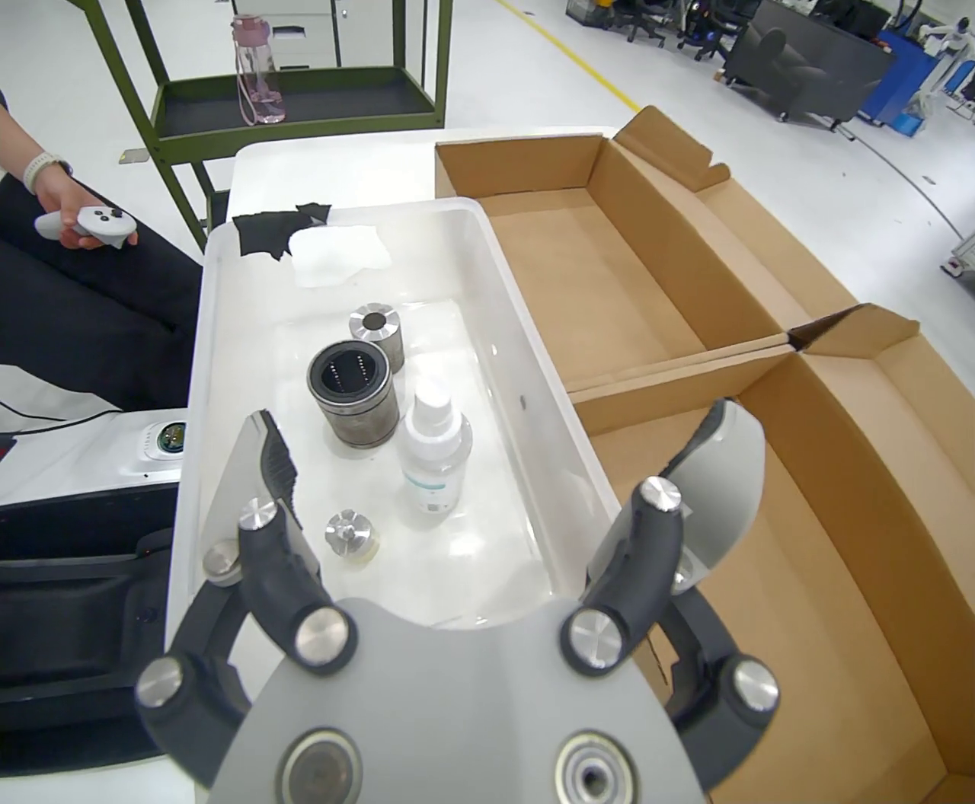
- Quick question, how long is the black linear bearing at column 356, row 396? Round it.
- 8 cm
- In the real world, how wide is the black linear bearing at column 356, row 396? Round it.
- 5 cm
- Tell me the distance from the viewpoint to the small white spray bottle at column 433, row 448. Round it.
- 17 cm
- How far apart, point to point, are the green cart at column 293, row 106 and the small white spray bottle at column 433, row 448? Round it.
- 115 cm
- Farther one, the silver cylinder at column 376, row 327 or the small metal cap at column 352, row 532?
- the silver cylinder
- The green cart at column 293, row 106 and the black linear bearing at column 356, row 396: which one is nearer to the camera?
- the black linear bearing
